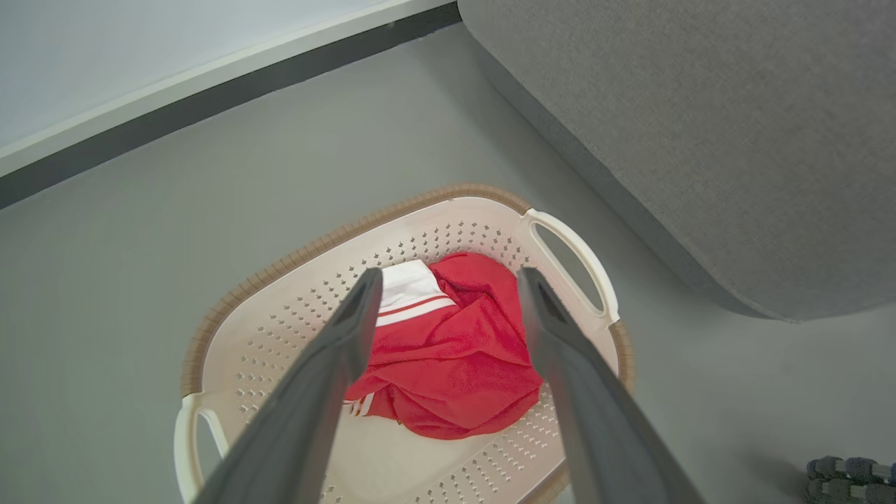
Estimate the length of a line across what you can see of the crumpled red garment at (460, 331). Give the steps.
True size ≈ 19.3 cm
Edges: (429, 437), (483, 255)
Size in the image = sqrt((483 - 429)^2 + (437 - 255)^2) = 190 px
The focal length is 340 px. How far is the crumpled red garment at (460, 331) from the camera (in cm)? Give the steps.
Depth = focal length * true size / size in the image = 340 * 19.3 / 190 = 34.5 cm
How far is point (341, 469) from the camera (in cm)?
32.1
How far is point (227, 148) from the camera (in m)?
0.46
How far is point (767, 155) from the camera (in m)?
0.24
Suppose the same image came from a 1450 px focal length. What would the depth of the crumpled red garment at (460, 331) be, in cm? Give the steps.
Depth = focal length * true size / size in the image = 1450 * 19.3 / 190 = 147.3 cm
